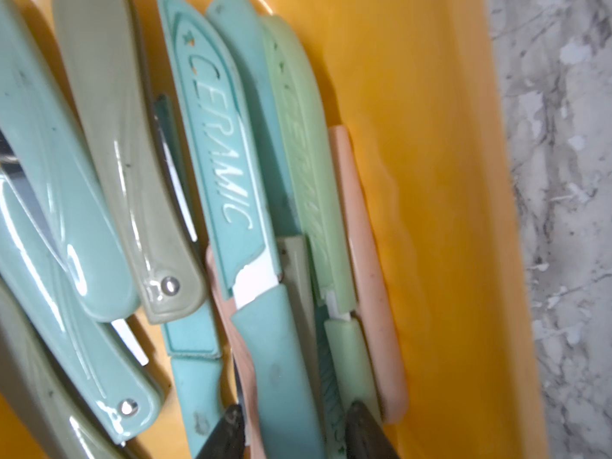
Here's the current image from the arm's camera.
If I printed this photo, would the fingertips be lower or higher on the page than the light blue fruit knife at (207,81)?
lower

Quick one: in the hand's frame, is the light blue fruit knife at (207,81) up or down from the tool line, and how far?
up 9.3 cm

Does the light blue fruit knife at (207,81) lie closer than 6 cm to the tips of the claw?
no

